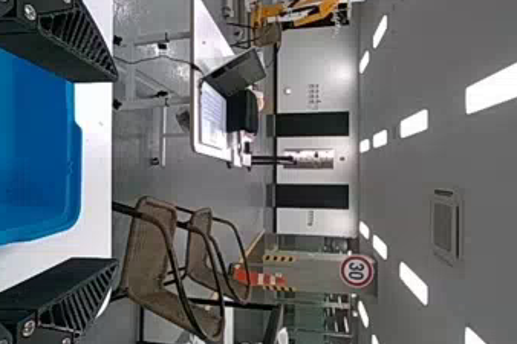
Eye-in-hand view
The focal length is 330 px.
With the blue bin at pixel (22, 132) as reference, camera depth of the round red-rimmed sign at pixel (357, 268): farther.
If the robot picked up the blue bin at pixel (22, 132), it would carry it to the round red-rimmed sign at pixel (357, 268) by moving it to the right in the frame.
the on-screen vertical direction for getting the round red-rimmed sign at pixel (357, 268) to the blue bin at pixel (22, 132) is up
